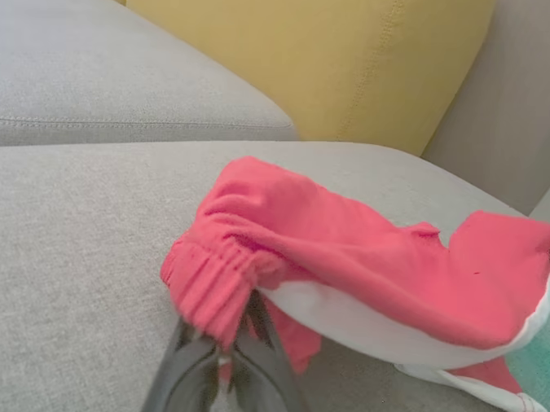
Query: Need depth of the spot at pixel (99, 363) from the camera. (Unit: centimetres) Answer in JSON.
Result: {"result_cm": 15.6}
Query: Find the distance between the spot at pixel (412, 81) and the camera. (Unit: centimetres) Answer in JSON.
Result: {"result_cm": 77.7}
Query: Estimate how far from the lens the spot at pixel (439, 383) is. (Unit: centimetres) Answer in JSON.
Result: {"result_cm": 21.9}
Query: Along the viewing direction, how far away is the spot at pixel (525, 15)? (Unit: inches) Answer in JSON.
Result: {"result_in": 32.5}
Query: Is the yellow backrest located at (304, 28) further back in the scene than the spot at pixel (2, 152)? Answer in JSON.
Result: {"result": true}
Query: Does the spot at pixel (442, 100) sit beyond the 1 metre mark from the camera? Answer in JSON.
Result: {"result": false}
